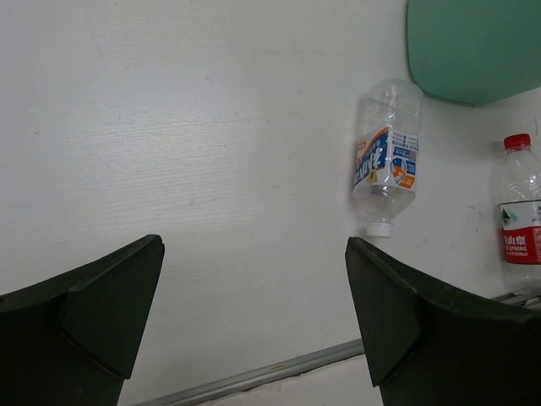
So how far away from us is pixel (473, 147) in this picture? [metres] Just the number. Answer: 0.511
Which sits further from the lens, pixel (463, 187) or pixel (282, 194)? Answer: pixel (463, 187)
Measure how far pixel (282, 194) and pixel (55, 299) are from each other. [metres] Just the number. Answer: 0.342
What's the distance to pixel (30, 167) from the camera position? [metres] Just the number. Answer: 0.332
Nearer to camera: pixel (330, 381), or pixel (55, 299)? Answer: pixel (55, 299)
